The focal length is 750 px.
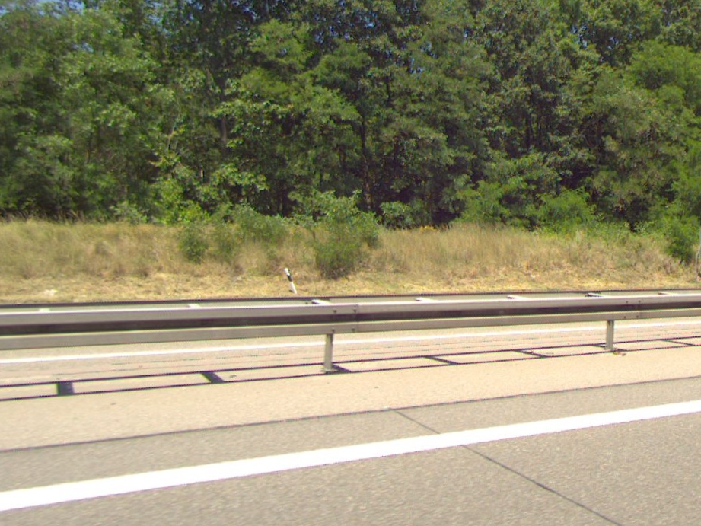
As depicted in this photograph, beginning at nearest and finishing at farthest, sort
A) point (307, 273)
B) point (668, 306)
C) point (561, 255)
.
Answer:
point (668, 306) → point (307, 273) → point (561, 255)

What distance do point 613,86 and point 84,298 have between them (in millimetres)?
46387

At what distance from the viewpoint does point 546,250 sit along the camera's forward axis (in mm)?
34768

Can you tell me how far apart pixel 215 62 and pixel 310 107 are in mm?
9194

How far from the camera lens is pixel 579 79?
49548 mm

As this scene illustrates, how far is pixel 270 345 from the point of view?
10.5m

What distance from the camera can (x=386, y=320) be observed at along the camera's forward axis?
810 centimetres

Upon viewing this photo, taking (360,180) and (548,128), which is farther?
(548,128)

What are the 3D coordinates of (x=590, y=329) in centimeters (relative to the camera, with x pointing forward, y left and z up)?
(1179, -389, -105)

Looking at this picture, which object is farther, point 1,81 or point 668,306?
point 1,81

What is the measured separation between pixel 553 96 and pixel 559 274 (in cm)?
1835

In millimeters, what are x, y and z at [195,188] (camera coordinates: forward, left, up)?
(44098, 8533, 4090)

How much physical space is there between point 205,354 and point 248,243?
2029 centimetres

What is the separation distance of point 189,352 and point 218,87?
111 feet

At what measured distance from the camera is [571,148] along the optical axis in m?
46.5

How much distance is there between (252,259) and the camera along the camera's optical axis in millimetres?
29048

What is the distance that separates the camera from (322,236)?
31.3 meters

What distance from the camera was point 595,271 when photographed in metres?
34.3

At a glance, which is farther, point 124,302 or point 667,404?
point 124,302

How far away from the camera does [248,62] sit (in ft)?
136

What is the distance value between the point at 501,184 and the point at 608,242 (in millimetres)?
6172

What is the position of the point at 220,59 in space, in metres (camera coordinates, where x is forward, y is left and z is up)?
(44.69, 7.38, 11.33)

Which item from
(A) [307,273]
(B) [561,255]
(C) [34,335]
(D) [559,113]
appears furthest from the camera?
(D) [559,113]
